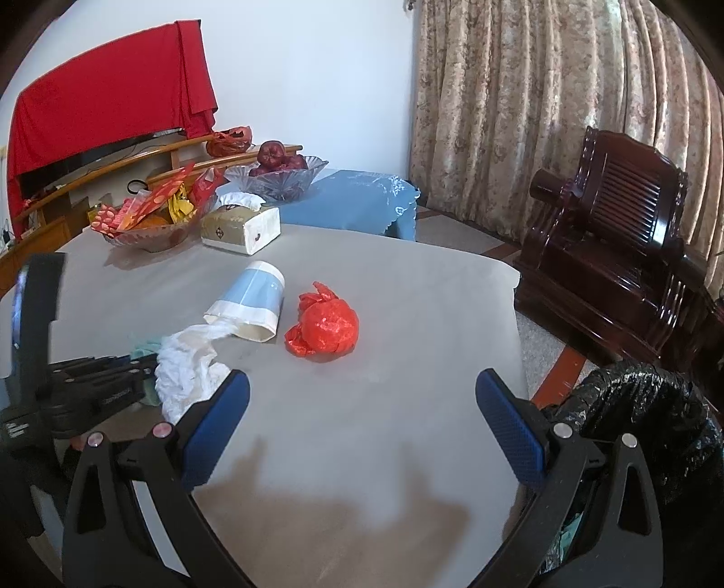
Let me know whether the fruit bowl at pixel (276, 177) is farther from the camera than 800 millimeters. No.
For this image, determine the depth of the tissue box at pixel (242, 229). Depth: 37.4 centimeters.
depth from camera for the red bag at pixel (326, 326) That's 22.6 centimeters.
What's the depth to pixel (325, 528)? 12.4 centimeters.
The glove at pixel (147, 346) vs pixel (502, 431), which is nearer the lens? Pixel (502, 431) is closest.
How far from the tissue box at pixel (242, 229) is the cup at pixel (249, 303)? They're about 17.8 centimeters apart.
